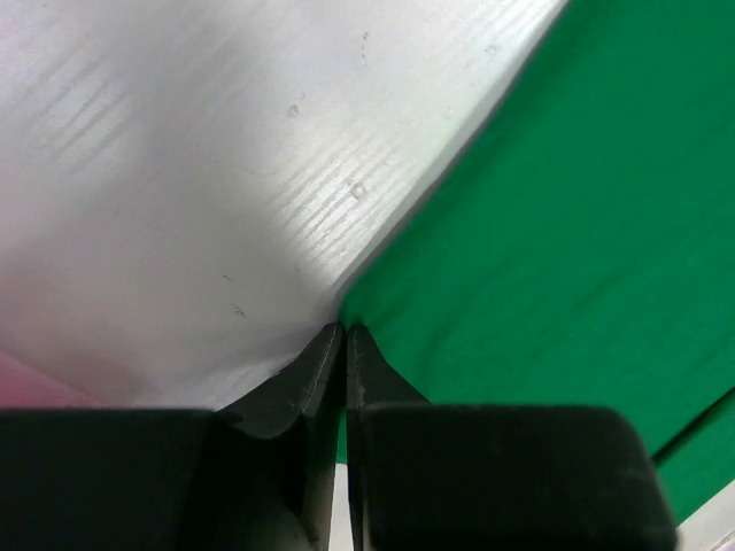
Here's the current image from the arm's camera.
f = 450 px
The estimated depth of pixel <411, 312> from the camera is 15.5 cm.
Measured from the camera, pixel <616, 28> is 13.5 cm away.
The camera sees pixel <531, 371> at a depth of 19.2 cm.
